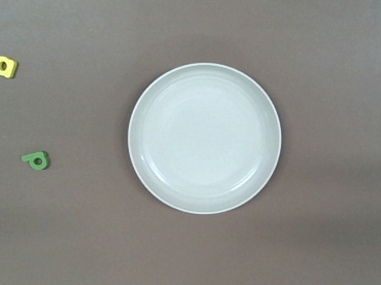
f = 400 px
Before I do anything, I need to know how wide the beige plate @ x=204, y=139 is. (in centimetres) 19.9 centimetres
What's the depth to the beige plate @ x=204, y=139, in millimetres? 537 millimetres
